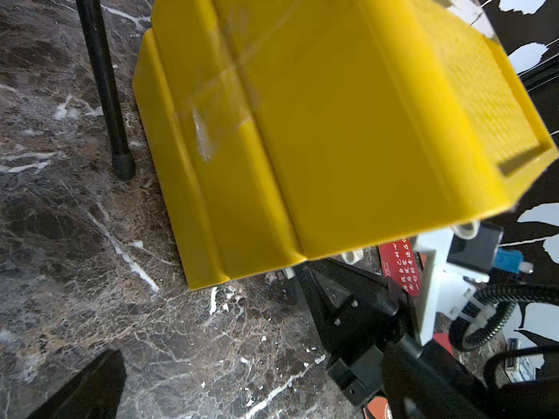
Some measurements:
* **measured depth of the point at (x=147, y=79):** 22 centimetres
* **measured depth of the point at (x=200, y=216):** 19 centimetres
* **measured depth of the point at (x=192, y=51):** 17 centimetres
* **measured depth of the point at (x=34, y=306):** 17 centimetres
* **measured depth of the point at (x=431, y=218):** 9 centimetres
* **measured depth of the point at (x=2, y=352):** 15 centimetres
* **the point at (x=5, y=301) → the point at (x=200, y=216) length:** 14 centimetres
